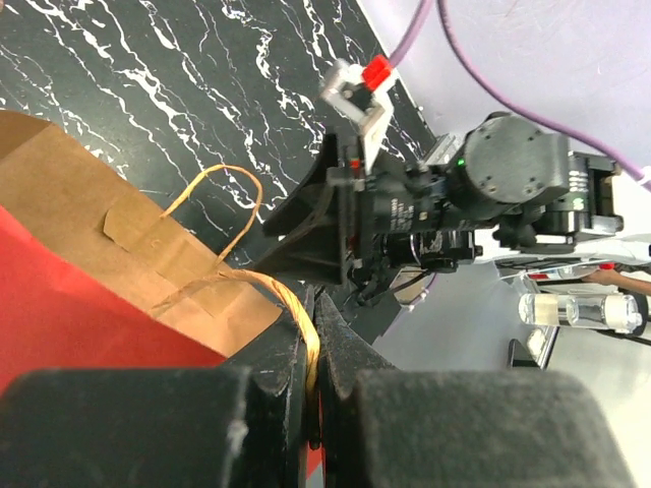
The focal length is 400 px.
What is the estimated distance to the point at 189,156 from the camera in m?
0.437

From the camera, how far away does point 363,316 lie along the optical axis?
575 mm

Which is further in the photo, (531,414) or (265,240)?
(265,240)

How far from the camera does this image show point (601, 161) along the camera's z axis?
31.7 centimetres

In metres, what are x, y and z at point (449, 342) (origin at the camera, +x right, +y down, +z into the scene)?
(0.230, 0.168, 0.701)

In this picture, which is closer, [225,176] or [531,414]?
[531,414]

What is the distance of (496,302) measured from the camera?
32.25 inches

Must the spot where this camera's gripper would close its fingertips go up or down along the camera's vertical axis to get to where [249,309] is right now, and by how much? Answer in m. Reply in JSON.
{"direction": "down", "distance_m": 0.044}

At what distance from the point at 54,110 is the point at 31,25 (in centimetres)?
7.7

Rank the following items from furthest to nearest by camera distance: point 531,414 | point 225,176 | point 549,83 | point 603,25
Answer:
1. point 549,83
2. point 603,25
3. point 225,176
4. point 531,414

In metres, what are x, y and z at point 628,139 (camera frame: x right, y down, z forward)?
(0.473, -0.163, 0.601)

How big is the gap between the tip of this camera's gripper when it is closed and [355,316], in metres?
0.427

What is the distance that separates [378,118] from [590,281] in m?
0.758

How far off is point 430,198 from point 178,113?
29.2cm

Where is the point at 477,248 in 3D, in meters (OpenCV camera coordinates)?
(0.197, 0.002, 0.492)

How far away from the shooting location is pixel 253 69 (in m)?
0.501

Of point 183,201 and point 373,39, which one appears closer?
point 183,201

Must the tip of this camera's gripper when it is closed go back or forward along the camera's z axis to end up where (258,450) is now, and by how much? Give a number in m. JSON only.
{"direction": "back", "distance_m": 0.102}

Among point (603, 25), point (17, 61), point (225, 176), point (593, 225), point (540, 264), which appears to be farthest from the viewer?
point (540, 264)

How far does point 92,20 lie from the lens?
1.272ft

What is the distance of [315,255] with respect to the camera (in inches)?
12.77

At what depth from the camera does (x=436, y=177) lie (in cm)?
30.8

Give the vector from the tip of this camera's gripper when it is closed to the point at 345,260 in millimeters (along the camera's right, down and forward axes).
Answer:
(24, -8, 172)

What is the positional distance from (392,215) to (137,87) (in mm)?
297

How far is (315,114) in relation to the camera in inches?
21.96

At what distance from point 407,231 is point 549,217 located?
108mm

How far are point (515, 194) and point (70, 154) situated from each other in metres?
0.299
